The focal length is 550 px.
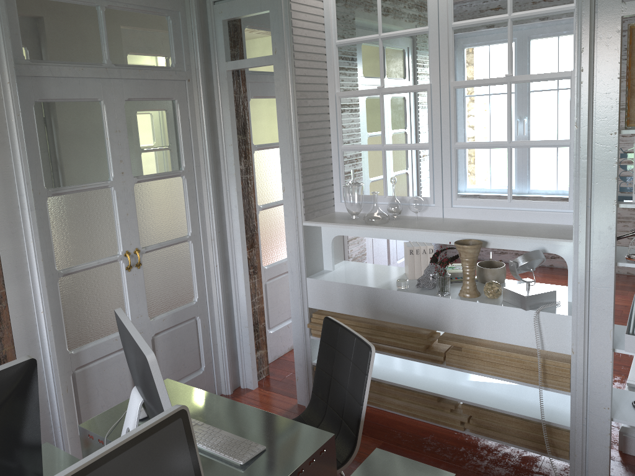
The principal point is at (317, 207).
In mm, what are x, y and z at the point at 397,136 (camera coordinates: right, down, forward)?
(467, -418, 3219)

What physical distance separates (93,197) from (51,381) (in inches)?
37.0

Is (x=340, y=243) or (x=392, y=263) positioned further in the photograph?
(x=392, y=263)

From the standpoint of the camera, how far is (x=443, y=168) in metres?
3.06

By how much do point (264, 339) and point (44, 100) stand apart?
7.02 ft

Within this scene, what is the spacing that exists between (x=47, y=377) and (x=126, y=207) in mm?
947

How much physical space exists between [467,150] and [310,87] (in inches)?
38.7

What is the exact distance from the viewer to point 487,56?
9.35 ft

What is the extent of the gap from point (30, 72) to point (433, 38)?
2034mm

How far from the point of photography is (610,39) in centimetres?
221

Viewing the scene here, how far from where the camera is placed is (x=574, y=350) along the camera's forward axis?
2.49 meters

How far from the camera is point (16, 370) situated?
1.45 metres

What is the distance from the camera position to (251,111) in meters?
3.89

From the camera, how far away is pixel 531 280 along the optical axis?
2.66m

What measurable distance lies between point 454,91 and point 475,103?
0.43 ft

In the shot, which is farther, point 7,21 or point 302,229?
point 302,229

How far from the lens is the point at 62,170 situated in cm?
276

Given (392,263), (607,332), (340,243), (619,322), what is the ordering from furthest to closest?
(392,263) → (619,322) → (340,243) → (607,332)

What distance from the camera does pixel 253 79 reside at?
3851mm

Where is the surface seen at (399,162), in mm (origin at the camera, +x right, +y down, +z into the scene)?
(481, -267, 3241)

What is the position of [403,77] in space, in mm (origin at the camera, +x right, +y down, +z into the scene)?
(491, -740, 3137)

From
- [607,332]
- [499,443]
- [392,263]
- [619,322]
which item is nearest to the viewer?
[607,332]

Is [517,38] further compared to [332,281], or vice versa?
[332,281]
